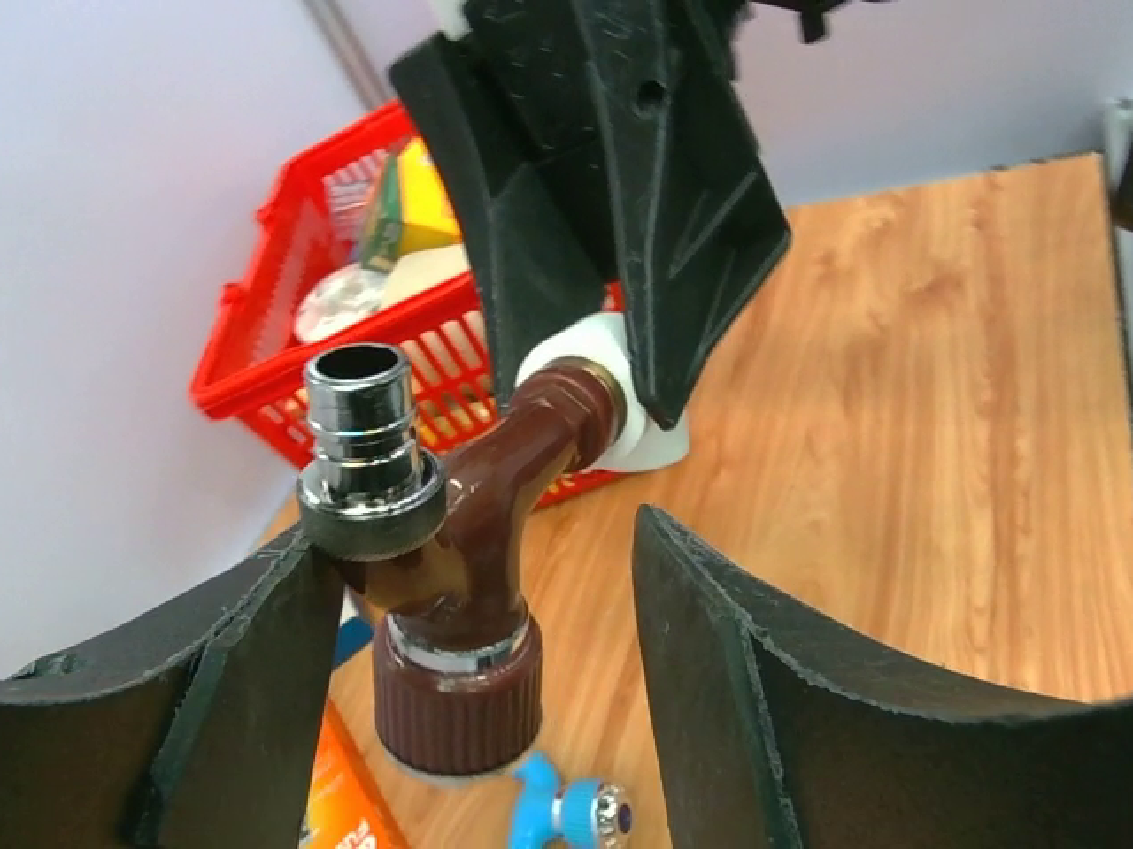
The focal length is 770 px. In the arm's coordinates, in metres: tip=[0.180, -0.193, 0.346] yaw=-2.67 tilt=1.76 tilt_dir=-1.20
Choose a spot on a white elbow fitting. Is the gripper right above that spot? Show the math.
White elbow fitting: at (606, 352)
Spot straight below the gripper: (489, 521)
Offset right in the image ≈ 0.026 m
Offset up in the image ≈ 0.062 m
Image right, in the arm's axes = (cos(yaw), sin(yaw)) = (cos(-2.67), sin(-2.67)) = (-0.891, -0.454)
Image up, in the arm's axes = (-sin(yaw), cos(yaw)) = (0.454, -0.891)
Move = offset right * image right + offset up * image up = 0.026 * (-0.891, -0.454) + 0.062 * (0.454, -0.891) = (0.005, -0.067) m
Target = tip + move = (0.180, -0.193) + (0.005, -0.067) = (0.185, -0.260) m
Distance to move = sqrt(0.005^2 + (-0.067)^2) = 0.067 m
Lined up (within 0.02 m)? 0.067 >= 0.02, so no
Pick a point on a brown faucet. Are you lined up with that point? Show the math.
Brown faucet: at (423, 556)
Spot straight below the gripper: (489, 521)
Offset right in the image ≈ -0.005 m
Offset up in the image ≈ -0.020 m
Image right, in the arm's axes = (cos(yaw), sin(yaw)) = (cos(-2.67), sin(-2.67)) = (-0.891, -0.454)
Image up, in the arm's axes = (-sin(yaw), cos(yaw)) = (0.454, -0.891)
Move = offset right * image right + offset up * image up = -0.005 * (-0.891, -0.454) + (-0.020) * (0.454, -0.891) = (-0.005, 0.020) m
Target = tip + move = (0.180, -0.193) + (-0.005, 0.020) = (0.175, -0.173) m
Distance to move = sqrt((-0.005)^2 + 0.020^2) = 0.021 m
Lined up (within 0.02 m)? 0.021 >= 0.02, so no
